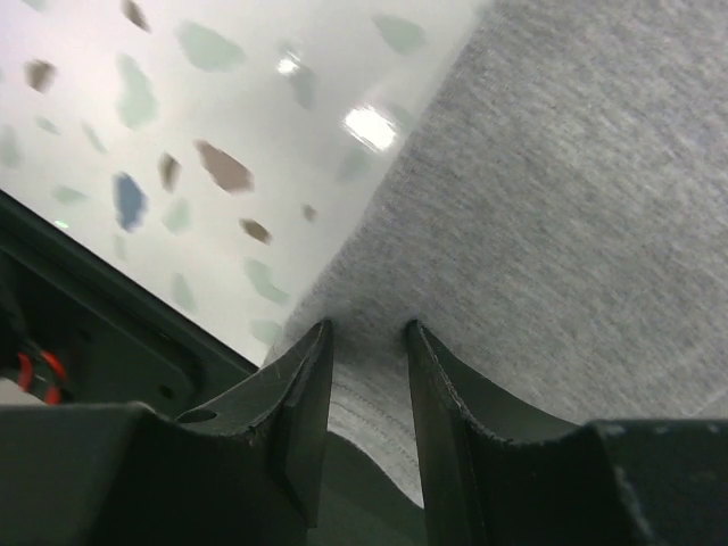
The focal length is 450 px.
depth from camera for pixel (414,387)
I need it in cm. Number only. 12.7
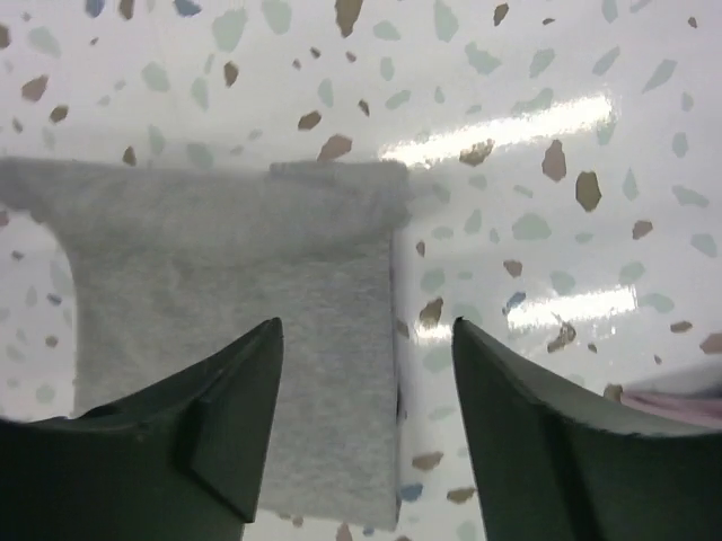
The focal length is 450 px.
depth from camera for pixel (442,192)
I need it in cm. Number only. 24.1
